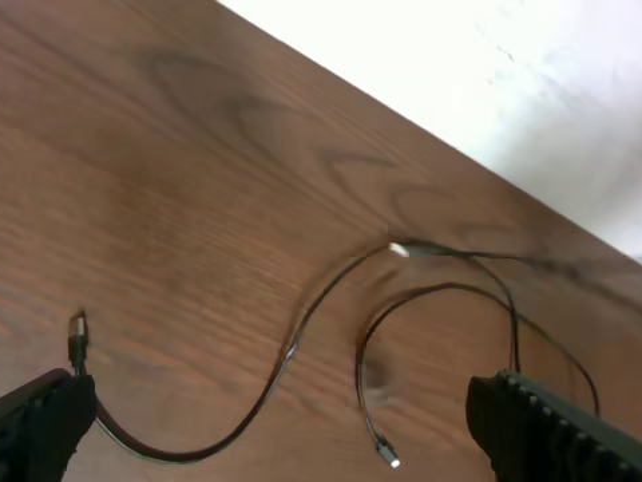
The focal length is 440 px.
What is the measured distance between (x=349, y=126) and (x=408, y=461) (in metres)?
0.36

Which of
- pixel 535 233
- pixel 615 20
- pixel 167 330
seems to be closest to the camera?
pixel 167 330

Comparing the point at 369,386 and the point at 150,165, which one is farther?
the point at 369,386

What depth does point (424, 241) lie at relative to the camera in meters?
0.51

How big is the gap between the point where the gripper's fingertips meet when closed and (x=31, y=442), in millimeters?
49

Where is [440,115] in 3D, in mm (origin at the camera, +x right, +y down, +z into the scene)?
(138, -146, 519)

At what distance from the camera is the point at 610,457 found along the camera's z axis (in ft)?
0.22

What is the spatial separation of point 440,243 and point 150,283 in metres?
0.34

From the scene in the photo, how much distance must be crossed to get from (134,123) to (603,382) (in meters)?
0.70

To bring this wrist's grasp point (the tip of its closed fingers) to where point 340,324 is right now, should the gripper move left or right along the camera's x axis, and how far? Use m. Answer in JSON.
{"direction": "right", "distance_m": 0.027}

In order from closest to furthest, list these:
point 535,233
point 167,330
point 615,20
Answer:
point 167,330 < point 615,20 < point 535,233

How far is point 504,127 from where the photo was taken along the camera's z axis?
0.52m

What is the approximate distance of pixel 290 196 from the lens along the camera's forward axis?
1.408ft

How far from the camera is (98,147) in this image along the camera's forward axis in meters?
0.34

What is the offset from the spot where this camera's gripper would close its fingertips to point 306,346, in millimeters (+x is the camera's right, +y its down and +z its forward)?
(-5, 65, 313)

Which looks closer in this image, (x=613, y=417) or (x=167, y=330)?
(x=167, y=330)

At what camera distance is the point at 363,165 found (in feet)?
1.59

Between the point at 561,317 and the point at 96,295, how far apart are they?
58.8 centimetres

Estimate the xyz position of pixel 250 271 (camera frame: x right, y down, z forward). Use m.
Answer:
(-0.064, 0.027, 0.392)

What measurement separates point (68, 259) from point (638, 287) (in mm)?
832

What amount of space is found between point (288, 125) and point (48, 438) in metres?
0.39

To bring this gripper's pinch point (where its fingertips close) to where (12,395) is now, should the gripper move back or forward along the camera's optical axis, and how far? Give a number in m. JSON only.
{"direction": "back", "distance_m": 0.021}

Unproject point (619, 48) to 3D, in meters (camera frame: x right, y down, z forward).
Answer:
(0.256, -0.166, 0.395)

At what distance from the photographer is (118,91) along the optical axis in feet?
1.17

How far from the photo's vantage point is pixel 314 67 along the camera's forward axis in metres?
0.47

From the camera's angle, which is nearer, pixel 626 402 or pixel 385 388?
pixel 385 388

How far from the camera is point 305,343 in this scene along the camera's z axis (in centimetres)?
40.8
